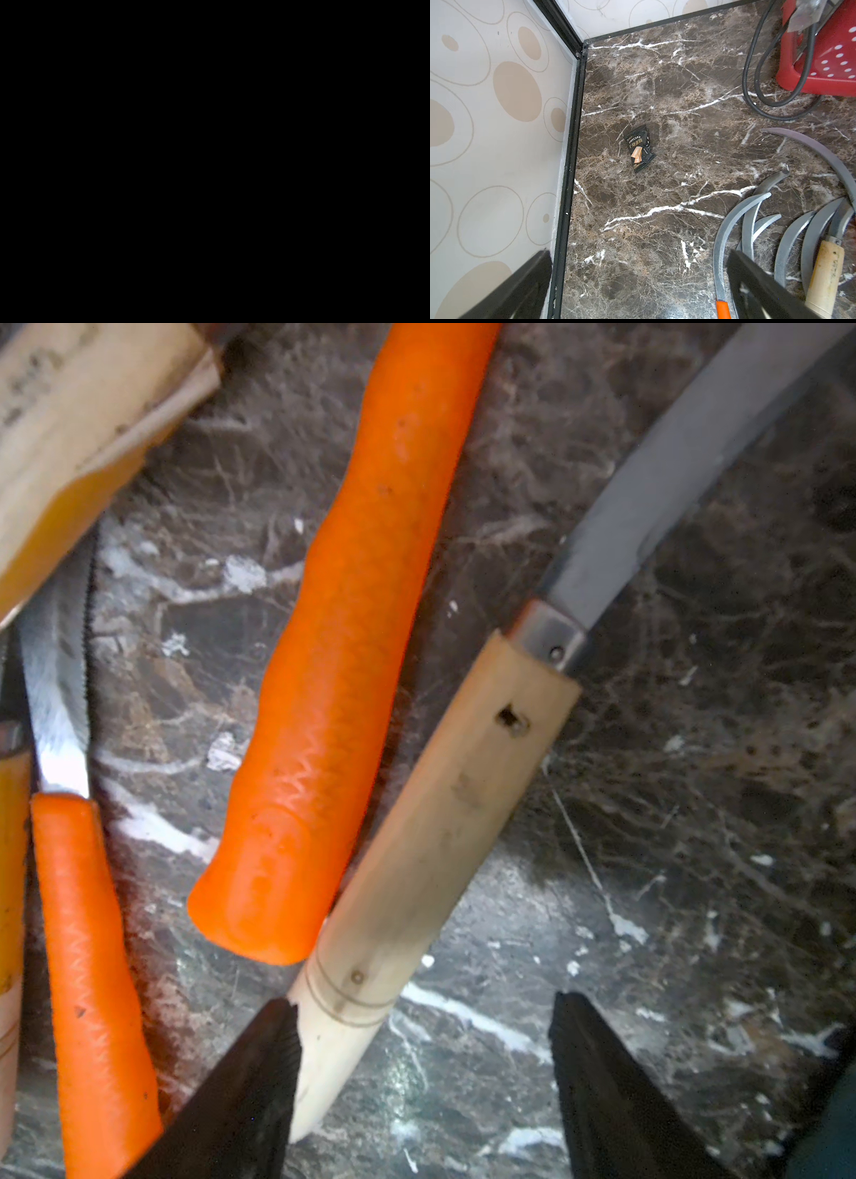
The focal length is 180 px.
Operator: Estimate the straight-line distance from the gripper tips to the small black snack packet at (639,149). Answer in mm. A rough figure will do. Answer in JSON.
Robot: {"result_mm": 253}
